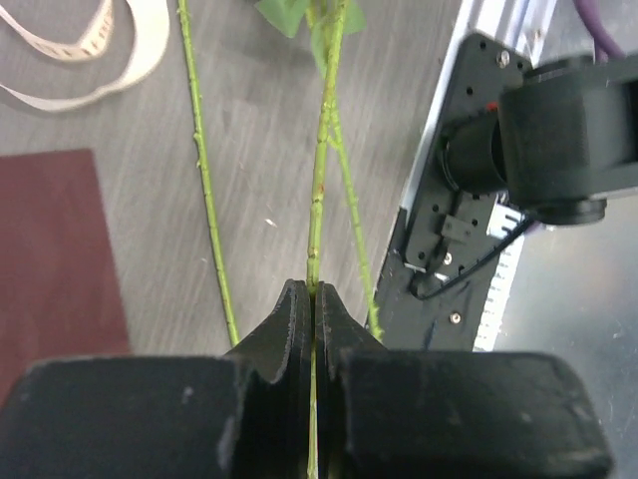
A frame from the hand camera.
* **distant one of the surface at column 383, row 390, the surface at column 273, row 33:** surface at column 273, row 33
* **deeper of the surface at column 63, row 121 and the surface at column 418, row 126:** surface at column 418, row 126
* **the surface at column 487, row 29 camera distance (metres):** 0.326
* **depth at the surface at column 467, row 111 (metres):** 0.317
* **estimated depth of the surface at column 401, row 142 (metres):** 0.310
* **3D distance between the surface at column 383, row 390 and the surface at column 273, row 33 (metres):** 0.293
